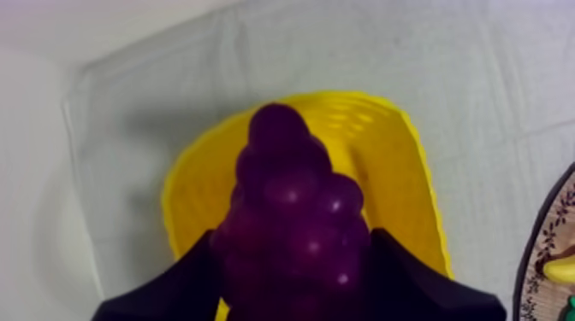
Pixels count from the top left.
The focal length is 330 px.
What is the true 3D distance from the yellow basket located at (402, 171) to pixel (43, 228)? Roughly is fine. about 41 cm
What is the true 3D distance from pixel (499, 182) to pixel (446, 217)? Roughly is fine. about 7 cm
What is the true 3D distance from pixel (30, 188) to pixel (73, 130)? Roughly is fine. about 12 cm
